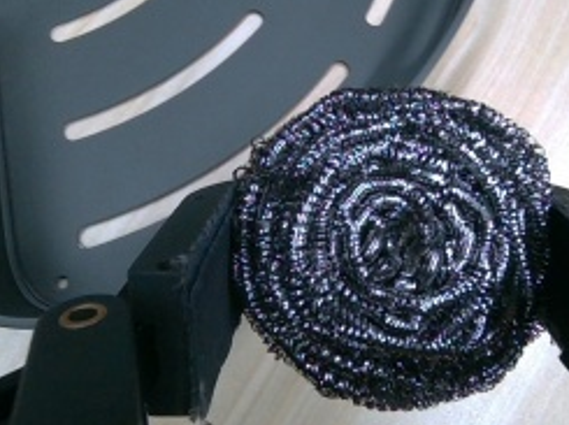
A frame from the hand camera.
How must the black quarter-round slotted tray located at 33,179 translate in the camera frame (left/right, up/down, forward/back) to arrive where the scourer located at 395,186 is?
Right 0.120 m; down 0.002 m; back 0.096 m
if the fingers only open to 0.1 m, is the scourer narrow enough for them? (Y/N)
Y
